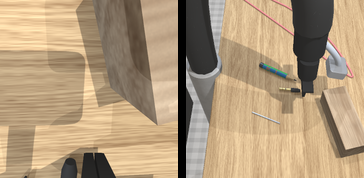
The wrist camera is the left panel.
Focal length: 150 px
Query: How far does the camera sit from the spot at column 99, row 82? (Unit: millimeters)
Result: 93 mm from the camera.
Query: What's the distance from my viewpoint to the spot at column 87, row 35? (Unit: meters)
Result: Roughly 0.086 m from the viewpoint.
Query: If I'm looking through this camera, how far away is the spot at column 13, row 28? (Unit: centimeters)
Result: Close to 7.9 cm.
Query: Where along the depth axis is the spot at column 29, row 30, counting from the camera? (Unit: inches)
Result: 3.2 in, roughly.
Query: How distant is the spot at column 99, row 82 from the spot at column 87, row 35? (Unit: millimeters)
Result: Best guess: 28 mm.
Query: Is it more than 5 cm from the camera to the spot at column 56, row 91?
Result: Yes
